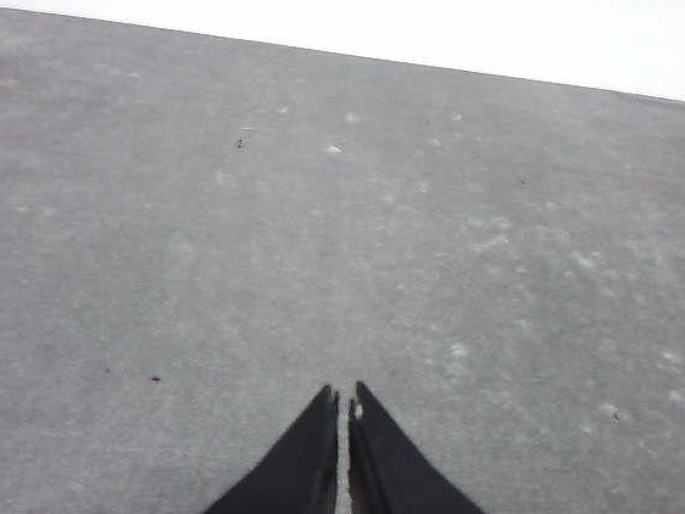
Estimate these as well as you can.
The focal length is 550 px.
Comparing point (32, 268) with point (610, 459), the object at greater depth is point (32, 268).
Point (272, 431) is at a depth of 237 mm.
The depth of point (496, 289) is 345 mm.
Looking at point (244, 381) and point (170, 169), the one further back is point (170, 169).
The distance of point (244, 381) from point (32, 268) is about 138 mm.
The Euclidean distance from point (272, 431) to point (663, 306) measures 266 mm.
The z-distance from the camera to point (663, 306) is 354 mm.
The segment joining point (610, 459) and point (170, 169) has a length of 329 mm.
